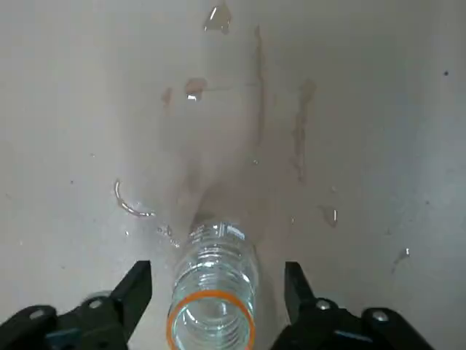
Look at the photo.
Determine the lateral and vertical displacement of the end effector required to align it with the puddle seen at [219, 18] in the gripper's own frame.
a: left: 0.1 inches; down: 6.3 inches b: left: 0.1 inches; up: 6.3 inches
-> b
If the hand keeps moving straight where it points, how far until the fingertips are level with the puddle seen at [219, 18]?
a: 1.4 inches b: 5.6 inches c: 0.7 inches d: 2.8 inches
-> d
